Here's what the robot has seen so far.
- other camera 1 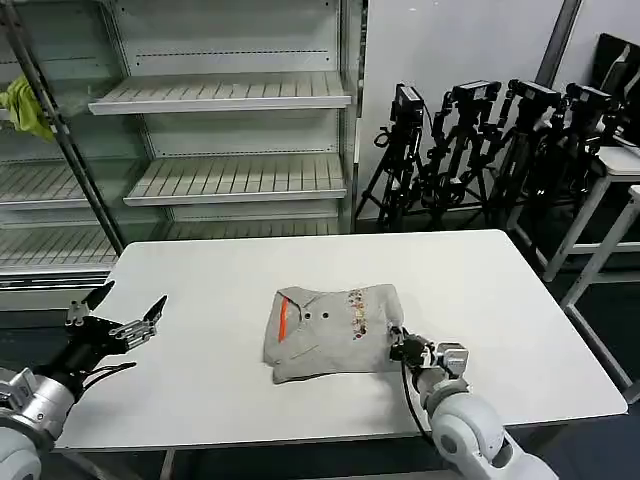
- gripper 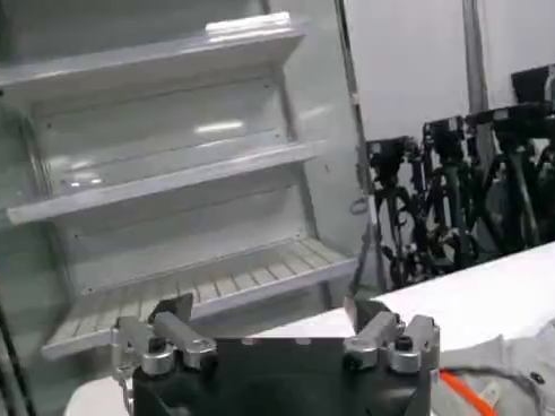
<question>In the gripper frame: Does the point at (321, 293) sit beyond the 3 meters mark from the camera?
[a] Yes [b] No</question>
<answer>b</answer>
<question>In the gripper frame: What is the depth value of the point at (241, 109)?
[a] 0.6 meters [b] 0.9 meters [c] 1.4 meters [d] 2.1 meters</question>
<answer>c</answer>
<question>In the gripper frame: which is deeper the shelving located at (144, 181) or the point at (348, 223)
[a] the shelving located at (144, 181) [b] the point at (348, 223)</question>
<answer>b</answer>
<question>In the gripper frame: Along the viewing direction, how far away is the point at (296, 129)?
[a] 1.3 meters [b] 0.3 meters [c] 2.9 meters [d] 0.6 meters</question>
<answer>a</answer>
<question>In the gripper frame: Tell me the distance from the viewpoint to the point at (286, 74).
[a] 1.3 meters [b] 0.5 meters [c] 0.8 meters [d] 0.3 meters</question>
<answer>a</answer>
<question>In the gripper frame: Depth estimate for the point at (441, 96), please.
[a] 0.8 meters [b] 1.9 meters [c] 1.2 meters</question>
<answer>b</answer>
